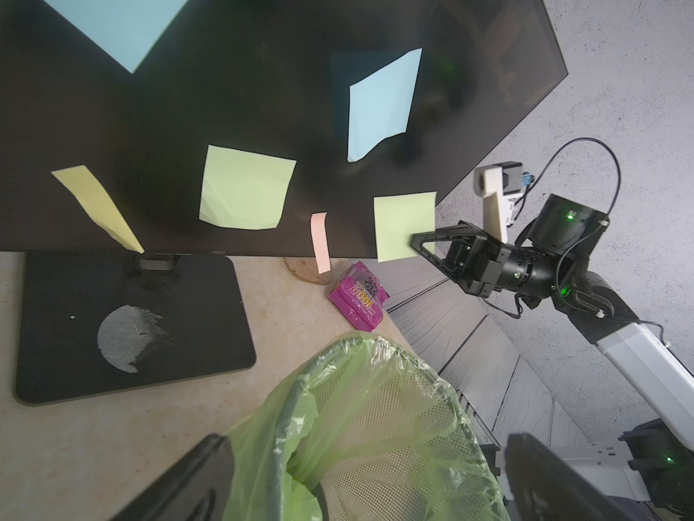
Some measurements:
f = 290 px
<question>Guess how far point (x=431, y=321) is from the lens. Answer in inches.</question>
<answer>32.9 in</answer>
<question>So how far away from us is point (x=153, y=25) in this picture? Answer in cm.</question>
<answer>16.5 cm</answer>
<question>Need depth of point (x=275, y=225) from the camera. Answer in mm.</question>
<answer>334 mm</answer>
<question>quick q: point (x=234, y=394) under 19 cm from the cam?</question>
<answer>no</answer>
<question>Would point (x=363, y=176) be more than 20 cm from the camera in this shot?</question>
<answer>yes</answer>
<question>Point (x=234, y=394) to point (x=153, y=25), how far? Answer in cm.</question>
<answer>40.6 cm</answer>
